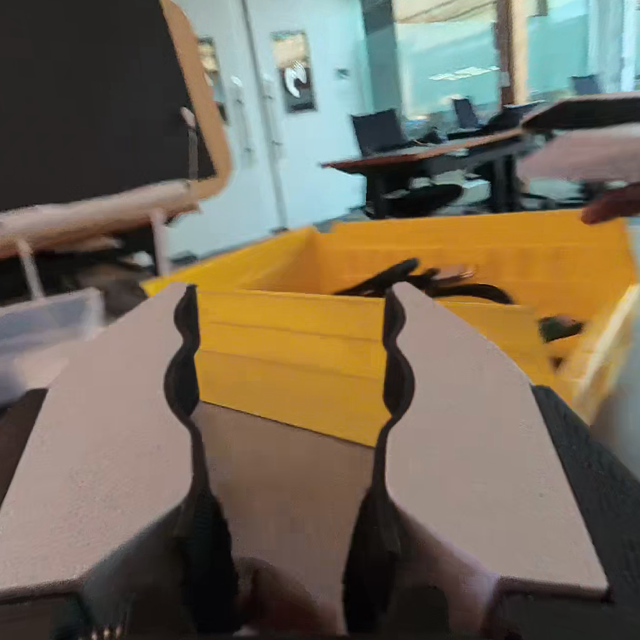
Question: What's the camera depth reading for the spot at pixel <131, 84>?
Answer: 53.5 cm

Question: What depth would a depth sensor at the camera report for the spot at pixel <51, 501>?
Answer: 6.9 cm

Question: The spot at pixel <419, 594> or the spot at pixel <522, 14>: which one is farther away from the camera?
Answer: The spot at pixel <522, 14>

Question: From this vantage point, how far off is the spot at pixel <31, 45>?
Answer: 48.3 cm

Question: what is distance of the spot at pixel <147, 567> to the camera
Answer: 6.5 cm

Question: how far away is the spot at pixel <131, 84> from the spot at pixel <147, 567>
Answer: 57.6 cm

